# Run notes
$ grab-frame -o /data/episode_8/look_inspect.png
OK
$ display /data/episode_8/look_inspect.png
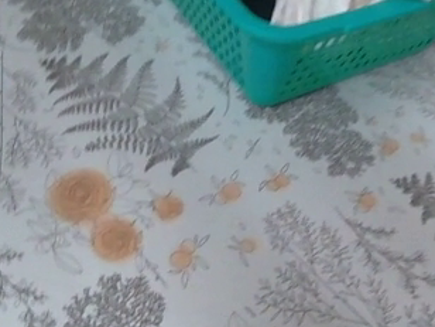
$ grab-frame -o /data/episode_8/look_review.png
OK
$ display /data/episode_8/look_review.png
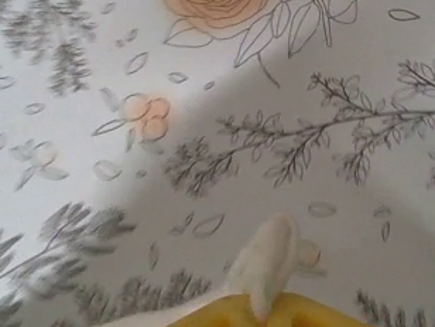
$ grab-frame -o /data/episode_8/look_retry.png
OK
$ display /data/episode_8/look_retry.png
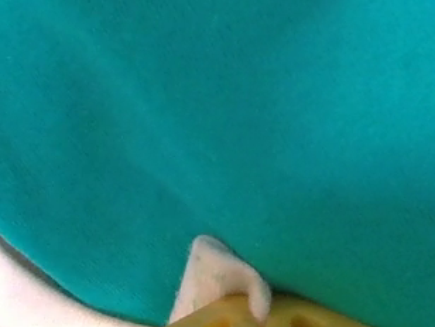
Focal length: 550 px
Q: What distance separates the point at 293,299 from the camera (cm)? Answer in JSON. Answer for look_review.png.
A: {"estimate_cm": 8.9}
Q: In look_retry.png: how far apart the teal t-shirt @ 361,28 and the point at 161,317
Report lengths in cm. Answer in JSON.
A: {"estimate_cm": 6.8}
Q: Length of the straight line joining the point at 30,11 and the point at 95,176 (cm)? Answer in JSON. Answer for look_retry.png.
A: {"estimate_cm": 2.9}
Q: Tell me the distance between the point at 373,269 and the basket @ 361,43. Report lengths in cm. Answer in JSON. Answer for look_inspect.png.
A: {"estimate_cm": 16.2}
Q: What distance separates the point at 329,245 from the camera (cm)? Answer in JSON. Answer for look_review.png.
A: {"estimate_cm": 16.8}
